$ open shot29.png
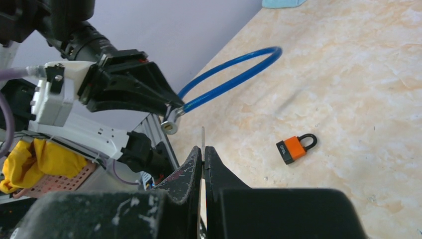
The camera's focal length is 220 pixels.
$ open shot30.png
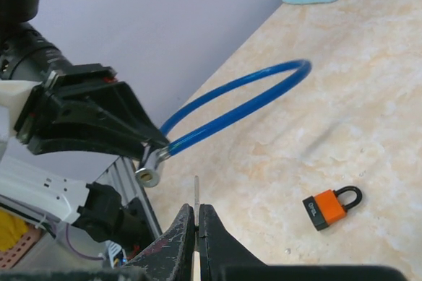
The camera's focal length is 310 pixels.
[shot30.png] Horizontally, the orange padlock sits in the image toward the right.
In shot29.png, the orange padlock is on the right.
